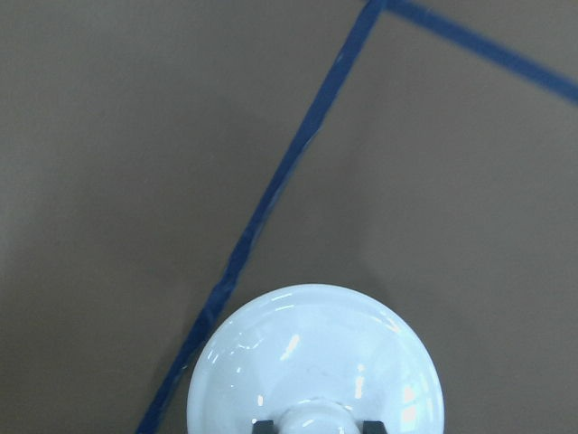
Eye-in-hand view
If I'm looking through this camera, how far away is pixel x=84, y=306?
8.5 in, roughly.
If I'm looking through this camera, how far away is pixel x=123, y=201?
8.6 in, roughly.
If I'm looking through this camera, how far away is pixel x=499, y=325?
8.1 in, roughly.
If I'm looking through this camera, how far away is pixel x=153, y=61?
8.7 in, roughly.
